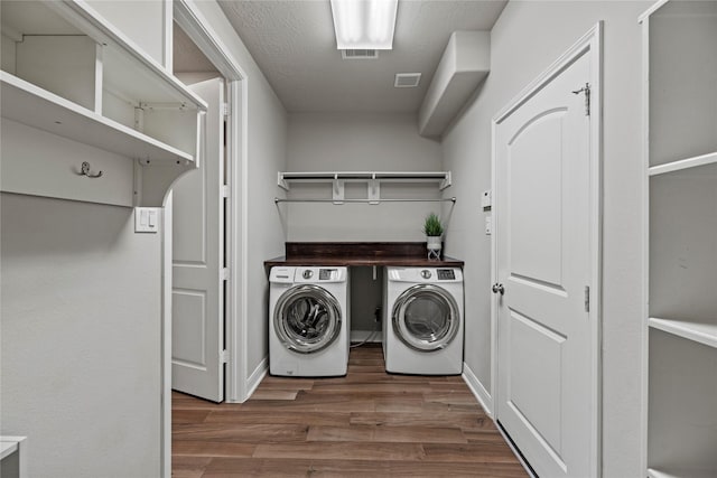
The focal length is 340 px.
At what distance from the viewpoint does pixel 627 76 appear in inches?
39.7

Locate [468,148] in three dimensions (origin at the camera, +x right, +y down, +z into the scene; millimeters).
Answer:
(855, -703, 2605)

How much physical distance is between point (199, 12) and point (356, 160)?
213cm

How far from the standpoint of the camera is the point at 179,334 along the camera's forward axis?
7.59ft

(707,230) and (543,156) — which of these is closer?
(707,230)

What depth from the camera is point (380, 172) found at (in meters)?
3.34

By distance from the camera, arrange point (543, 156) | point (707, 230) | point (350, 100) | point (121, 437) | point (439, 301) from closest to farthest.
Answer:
point (707, 230) < point (121, 437) < point (543, 156) < point (439, 301) < point (350, 100)

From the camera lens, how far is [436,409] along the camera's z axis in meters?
2.18

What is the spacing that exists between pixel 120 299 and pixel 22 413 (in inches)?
15.8

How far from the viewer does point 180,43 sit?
7.19 ft

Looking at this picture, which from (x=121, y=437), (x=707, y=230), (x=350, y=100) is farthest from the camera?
(x=350, y=100)

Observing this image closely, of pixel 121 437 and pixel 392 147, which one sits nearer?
pixel 121 437

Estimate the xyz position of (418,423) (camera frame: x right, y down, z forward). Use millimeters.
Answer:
(359, 1108, 2016)

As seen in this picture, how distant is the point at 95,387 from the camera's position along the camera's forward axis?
3.48ft

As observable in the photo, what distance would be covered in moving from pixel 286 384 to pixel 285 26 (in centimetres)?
249

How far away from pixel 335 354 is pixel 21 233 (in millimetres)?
2141

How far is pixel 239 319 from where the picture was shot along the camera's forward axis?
2.26m

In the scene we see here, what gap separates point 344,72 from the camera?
2697 mm

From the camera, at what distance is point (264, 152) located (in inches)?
109

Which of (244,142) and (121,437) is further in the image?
(244,142)

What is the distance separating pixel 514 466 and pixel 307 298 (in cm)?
171

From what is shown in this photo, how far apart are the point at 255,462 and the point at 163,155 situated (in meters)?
1.52

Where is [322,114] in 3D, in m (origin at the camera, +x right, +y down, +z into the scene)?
(-0.39, -1.34, 3.61)
